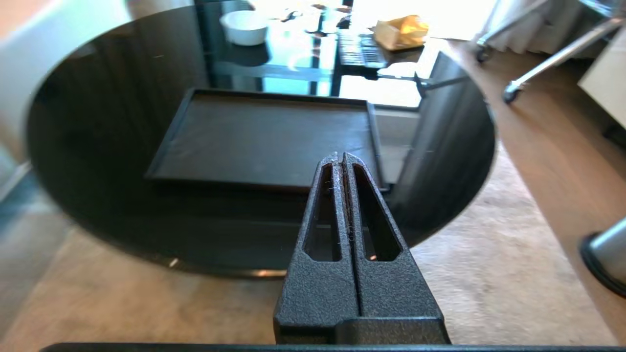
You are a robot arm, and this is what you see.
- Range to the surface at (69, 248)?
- 89 cm.
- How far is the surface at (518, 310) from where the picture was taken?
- 83 cm.
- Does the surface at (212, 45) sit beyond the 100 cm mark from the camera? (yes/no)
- No.
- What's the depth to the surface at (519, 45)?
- 187 cm.
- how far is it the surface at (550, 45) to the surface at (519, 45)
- 16 cm.
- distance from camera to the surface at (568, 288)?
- 88 cm.
